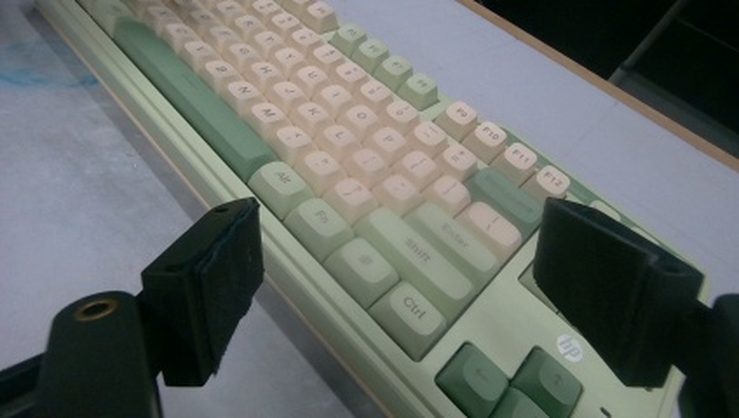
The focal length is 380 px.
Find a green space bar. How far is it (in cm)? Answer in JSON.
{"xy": [232, 138], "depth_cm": 15.8}
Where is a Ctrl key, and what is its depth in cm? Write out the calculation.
Pixel: (403, 312)
Edge pixels: (385, 294), (433, 342)
Span in pixels = √((433 - 385)² + (342 - 294)²) = 68 px
True span ≈ 2.2 cm
Distance = focal length × true span / span in pixels = 380 × 2.2 / 68 = 12.3 cm
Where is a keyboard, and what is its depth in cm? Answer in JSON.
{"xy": [293, 117], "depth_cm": 17.9}
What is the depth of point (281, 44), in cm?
21.1
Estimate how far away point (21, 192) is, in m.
0.148
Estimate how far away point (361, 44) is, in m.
0.221
